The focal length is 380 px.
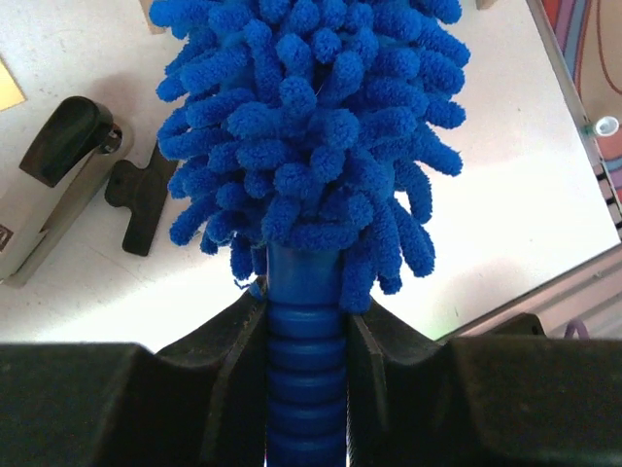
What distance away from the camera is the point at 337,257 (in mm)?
110

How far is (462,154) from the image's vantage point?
376 mm

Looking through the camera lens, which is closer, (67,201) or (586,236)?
(67,201)

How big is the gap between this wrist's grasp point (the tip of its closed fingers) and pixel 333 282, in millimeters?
40

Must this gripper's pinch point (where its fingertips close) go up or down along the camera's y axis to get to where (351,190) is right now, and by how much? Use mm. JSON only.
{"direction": "up", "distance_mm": 29}

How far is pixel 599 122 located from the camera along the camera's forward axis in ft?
1.32

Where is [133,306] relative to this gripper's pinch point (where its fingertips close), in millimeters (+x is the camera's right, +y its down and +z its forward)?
(-141, 41, 156)

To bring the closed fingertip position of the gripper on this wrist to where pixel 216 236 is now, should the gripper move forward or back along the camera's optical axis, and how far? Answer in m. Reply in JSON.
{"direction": "back", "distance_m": 0.038}

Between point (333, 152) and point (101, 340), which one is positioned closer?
point (333, 152)

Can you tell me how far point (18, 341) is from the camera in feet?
0.94

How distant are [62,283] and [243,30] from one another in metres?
0.28

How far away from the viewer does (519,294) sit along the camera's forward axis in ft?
1.24

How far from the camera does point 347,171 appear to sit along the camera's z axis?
0.10 m

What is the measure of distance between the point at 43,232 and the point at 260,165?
0.26 m

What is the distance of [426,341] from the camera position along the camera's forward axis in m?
0.08

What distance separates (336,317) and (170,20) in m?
0.10

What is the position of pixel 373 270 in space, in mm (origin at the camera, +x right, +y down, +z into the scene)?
(18, 11, 107)

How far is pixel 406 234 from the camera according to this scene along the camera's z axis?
0.358 ft

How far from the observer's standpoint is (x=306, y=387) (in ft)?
0.35

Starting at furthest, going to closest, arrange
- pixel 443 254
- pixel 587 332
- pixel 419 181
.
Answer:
pixel 587 332, pixel 443 254, pixel 419 181

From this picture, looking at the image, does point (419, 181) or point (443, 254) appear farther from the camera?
point (443, 254)

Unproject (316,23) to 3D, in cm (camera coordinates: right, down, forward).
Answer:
(0.1, -5.4, 9.7)

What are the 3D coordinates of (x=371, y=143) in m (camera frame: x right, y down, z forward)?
(0.016, -0.024, 0.101)

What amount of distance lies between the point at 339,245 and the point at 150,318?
255 mm

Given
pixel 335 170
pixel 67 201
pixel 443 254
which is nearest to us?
pixel 335 170

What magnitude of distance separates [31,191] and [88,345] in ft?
0.91

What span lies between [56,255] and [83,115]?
116mm
